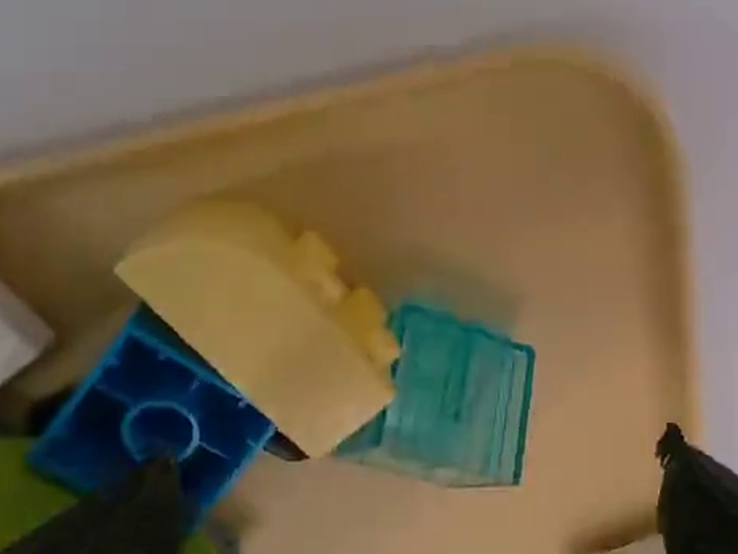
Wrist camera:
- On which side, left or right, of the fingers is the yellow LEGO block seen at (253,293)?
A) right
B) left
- B) left
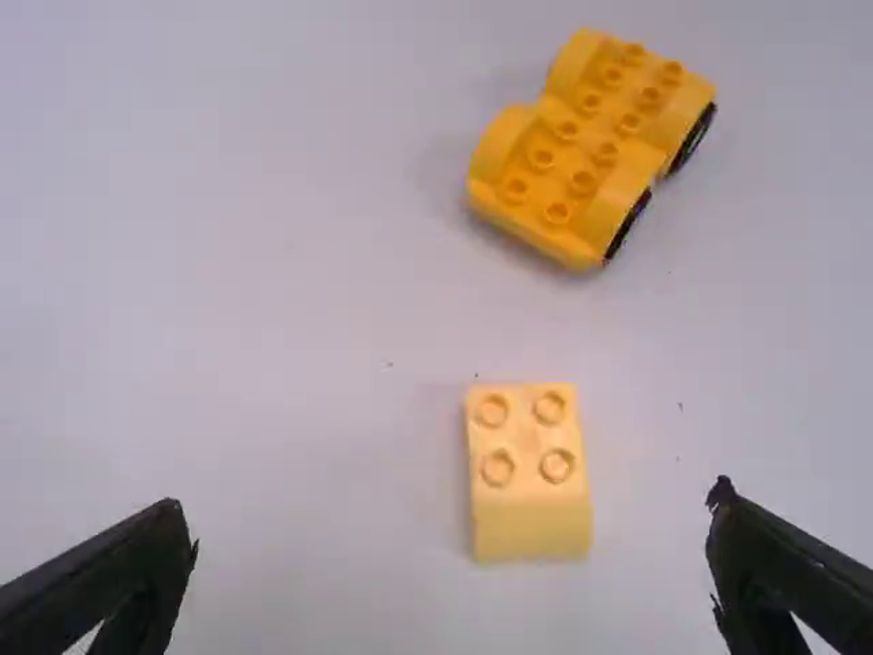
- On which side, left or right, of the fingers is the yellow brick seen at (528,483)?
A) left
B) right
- B) right
